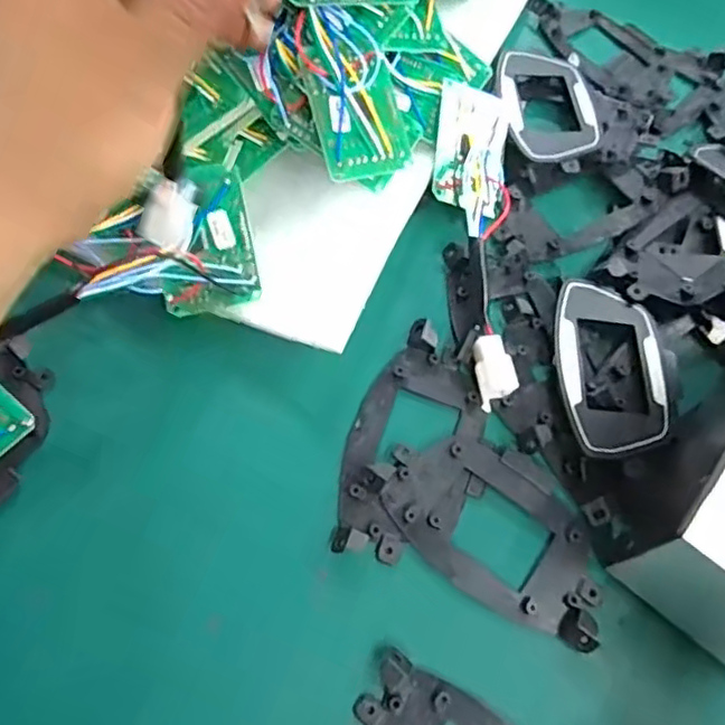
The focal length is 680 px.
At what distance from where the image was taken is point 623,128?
43.9 cm

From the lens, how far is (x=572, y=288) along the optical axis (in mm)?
377

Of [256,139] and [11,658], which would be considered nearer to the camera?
[11,658]

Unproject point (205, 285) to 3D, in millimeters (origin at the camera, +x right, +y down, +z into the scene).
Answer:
(-80, -39, 344)

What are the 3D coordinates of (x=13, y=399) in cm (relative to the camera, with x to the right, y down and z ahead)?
(-17.0, 1.8, 33.1)

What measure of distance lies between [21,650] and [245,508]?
0.113 m

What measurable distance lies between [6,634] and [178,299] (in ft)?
0.561

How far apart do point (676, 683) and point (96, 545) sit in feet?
0.890

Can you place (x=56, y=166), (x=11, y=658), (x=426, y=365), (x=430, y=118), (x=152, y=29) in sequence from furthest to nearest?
(x=430, y=118) > (x=426, y=365) > (x=11, y=658) > (x=56, y=166) > (x=152, y=29)

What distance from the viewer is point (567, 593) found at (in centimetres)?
31.3

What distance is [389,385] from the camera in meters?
0.354

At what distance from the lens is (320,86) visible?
0.367 m

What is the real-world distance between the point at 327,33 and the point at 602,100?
0.195 meters

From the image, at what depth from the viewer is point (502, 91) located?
1.443 ft

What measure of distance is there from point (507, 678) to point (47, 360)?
26.8 cm

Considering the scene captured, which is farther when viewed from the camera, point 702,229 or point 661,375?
point 702,229

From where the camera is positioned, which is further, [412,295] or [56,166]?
[412,295]

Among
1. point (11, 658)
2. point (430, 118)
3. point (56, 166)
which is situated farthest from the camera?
point (430, 118)

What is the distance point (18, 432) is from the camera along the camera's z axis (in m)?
0.322

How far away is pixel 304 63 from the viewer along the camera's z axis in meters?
0.366

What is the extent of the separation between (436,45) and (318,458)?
25.9 cm

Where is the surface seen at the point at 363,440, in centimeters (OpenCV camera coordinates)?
(0.0, 3.9, 34.0)

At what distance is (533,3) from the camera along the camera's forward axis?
49.6 centimetres
